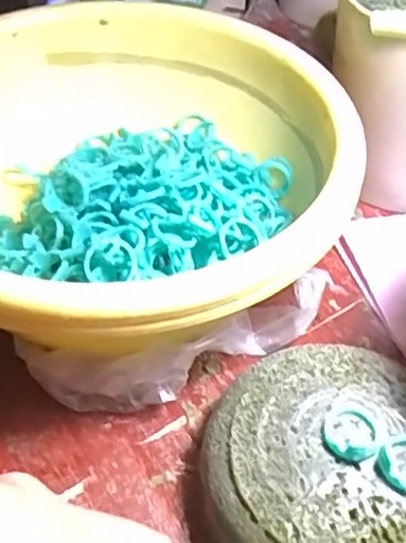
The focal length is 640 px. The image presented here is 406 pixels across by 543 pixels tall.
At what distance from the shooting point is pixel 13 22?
1.199 feet

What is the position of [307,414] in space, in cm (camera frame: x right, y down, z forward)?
(4.2, 5.6, 25.8)

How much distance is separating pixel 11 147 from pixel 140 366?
24.2cm

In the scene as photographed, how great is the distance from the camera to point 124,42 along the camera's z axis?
15.13 inches

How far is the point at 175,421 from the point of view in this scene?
0.967 ft

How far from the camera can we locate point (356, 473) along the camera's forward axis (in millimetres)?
241

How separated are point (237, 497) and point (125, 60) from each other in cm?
27.0

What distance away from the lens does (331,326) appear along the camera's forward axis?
1.088 feet

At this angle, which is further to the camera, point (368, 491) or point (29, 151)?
point (29, 151)

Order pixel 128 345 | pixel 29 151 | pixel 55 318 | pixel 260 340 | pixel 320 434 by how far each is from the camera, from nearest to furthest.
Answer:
pixel 55 318 < pixel 320 434 < pixel 128 345 < pixel 260 340 < pixel 29 151

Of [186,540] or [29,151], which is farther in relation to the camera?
[29,151]

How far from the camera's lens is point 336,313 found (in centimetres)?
33.5

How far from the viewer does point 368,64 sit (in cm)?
33.0

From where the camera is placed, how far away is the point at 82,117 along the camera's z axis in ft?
1.442

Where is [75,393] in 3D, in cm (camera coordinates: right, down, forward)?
(-5.6, 5.4, 29.2)

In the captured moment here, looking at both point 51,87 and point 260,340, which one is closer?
point 260,340

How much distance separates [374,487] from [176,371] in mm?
91

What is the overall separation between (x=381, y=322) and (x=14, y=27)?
264 mm

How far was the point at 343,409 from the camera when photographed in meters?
0.257

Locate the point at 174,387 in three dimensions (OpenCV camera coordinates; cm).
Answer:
(-1.2, 5.0, 28.3)

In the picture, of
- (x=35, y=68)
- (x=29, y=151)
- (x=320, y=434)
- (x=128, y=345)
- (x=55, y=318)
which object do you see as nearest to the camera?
(x=55, y=318)

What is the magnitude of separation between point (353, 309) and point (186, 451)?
115mm

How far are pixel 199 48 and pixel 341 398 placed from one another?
0.730ft
